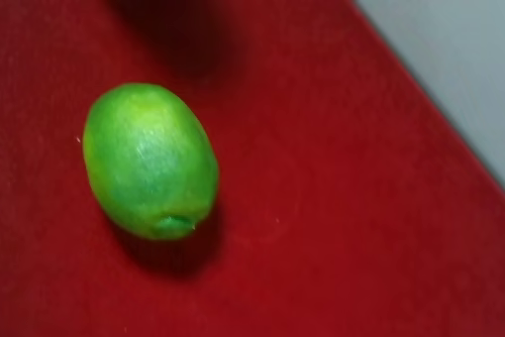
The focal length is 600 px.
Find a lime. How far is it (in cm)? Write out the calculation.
Location: (149, 156)
Endpoints: (112, 89), (185, 235)
Apparent size = √((185 − 112)² + (235 − 89)²) = 163 px
Physical size ≈ 8.0 cm
Depth = focal length × physical size / apparent size = 600 × 8.0 / 163 = 29.4 cm
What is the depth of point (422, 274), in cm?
37.6
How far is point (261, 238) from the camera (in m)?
0.351
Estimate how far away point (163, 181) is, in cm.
28.0
